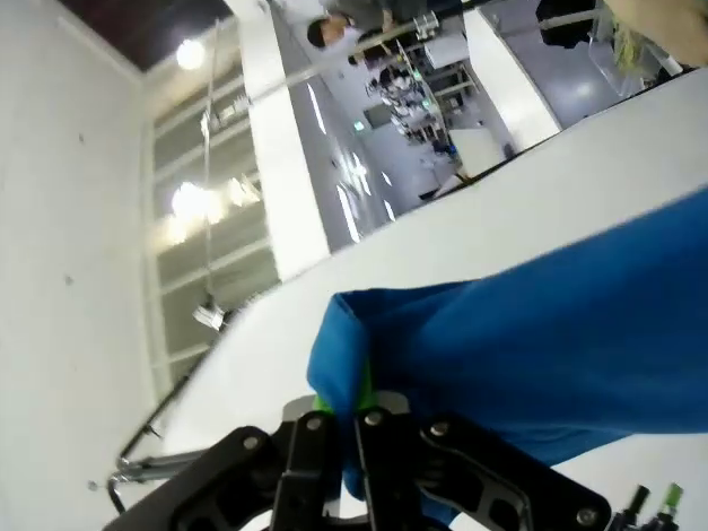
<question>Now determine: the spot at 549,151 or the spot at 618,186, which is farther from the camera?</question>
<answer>the spot at 549,151</answer>
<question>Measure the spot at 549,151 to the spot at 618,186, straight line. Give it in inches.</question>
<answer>around 10.0 inches</answer>
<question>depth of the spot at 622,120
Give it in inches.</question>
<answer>around 40.6 inches</answer>
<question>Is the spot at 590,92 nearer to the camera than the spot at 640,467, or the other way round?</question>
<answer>the spot at 640,467</answer>
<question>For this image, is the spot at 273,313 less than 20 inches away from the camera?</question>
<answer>no</answer>
